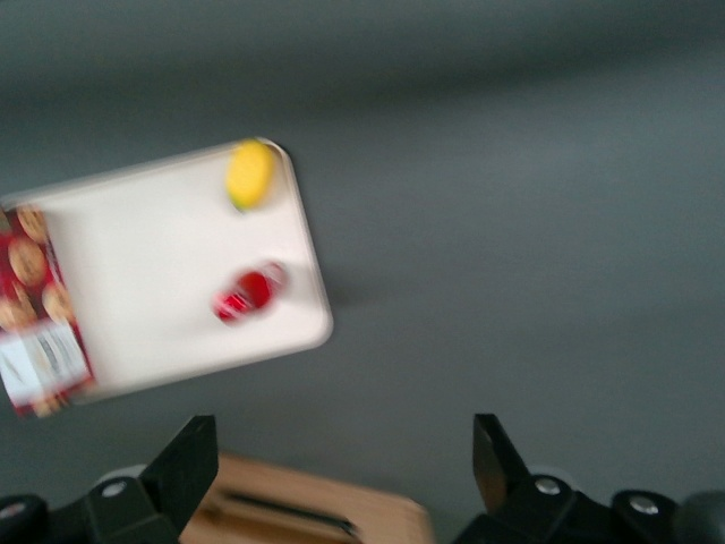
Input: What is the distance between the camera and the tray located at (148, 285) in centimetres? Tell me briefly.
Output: It's about 56.8 cm away.
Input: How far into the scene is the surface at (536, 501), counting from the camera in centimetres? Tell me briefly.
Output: About 8.9 cm from the camera.
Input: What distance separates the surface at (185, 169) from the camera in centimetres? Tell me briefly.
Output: I'd say 55.1 cm.
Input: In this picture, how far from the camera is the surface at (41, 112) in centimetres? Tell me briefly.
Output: I'd say 53.5 cm.
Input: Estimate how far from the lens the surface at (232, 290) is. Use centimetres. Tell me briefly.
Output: About 50.9 cm.
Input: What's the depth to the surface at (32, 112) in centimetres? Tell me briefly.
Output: About 53.4 cm from the camera.
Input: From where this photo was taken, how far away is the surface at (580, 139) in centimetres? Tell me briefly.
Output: Depth: 56.7 cm.
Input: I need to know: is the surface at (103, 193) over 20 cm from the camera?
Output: yes
